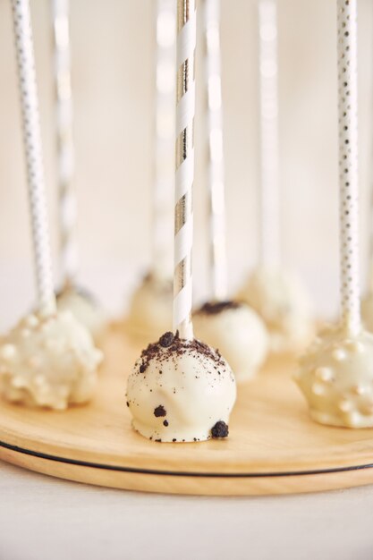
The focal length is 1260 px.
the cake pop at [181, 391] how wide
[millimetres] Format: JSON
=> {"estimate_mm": 39}
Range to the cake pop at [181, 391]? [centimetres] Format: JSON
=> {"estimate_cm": 44.9}
